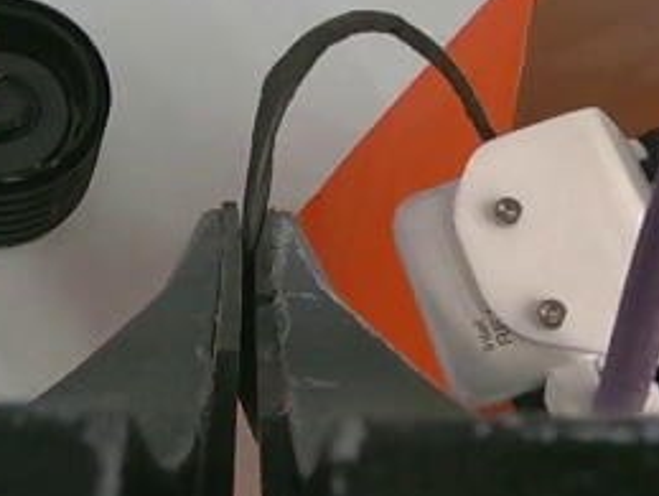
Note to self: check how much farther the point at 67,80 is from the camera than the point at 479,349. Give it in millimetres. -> 215
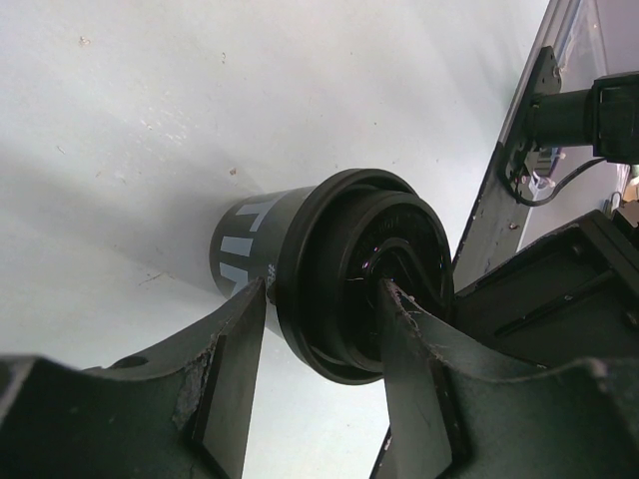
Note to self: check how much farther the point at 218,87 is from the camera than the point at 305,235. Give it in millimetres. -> 71
